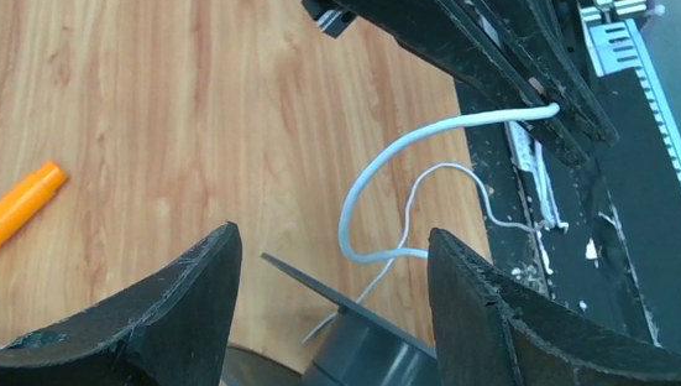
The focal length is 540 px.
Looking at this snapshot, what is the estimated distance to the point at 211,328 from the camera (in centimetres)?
11.5

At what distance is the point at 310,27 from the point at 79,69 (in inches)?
10.71

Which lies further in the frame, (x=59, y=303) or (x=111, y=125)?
(x=111, y=125)

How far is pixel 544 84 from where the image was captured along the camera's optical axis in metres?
0.136

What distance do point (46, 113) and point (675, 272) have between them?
62.7 centimetres

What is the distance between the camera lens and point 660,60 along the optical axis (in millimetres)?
458

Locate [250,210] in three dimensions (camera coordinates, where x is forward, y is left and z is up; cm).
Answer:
(49.7, 8.4, -1.6)

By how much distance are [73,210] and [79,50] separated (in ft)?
0.654

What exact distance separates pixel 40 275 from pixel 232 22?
0.324m

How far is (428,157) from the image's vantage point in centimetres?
47.8

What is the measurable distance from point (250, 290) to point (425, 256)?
15.5 centimetres

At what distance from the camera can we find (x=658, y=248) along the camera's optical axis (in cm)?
40.9

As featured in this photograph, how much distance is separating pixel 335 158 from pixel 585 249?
0.224 meters

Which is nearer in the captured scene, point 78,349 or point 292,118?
point 78,349

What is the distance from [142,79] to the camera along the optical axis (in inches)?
22.65

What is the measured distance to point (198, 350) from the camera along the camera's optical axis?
104mm

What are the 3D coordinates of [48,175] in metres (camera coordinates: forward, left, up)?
(0.528, 0.291, 0.018)

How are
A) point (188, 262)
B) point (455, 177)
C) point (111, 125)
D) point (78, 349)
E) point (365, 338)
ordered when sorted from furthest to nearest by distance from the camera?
point (111, 125) → point (455, 177) → point (365, 338) → point (188, 262) → point (78, 349)

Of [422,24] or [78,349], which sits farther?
[422,24]

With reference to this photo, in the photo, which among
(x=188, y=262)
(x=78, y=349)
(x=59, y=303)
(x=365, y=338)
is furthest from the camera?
(x=59, y=303)

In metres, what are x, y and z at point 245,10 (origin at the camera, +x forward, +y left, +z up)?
(0.577, 0.104, 0.200)

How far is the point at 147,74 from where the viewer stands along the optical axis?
0.575 metres

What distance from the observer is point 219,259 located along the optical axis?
120 millimetres
